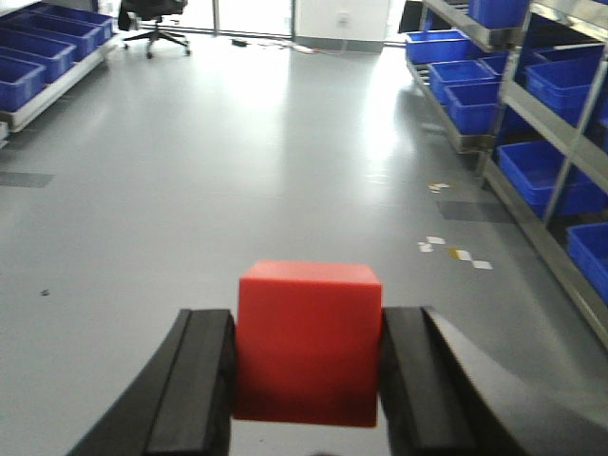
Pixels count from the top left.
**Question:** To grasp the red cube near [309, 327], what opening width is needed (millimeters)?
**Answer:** 32 mm

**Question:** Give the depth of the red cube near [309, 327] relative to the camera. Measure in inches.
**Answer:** 4.1 in

